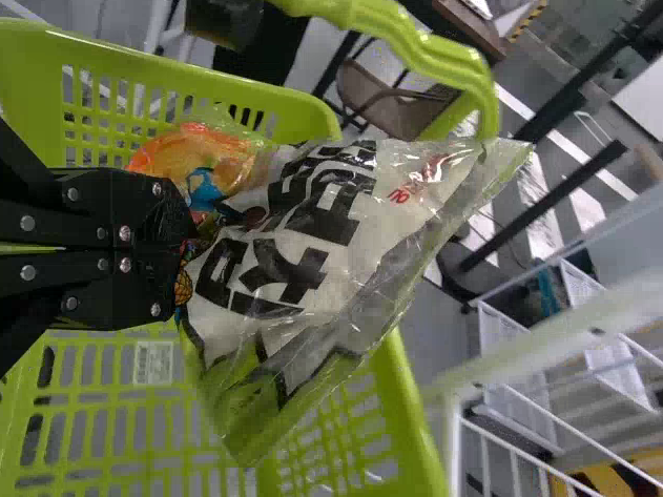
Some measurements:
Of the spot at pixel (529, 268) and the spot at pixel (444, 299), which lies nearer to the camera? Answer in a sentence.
The spot at pixel (444, 299) is closer.
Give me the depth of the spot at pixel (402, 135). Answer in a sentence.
I'd say 5.3 feet.
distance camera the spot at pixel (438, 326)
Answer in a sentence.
The depth is 5.8 feet.
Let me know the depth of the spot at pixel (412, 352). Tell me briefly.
About 5.3 feet from the camera.
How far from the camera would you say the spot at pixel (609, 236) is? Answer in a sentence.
It's about 6.2 feet away.
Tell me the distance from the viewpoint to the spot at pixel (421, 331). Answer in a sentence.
It's about 5.6 feet away.
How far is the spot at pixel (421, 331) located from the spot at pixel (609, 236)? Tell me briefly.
About 3.3 feet apart.
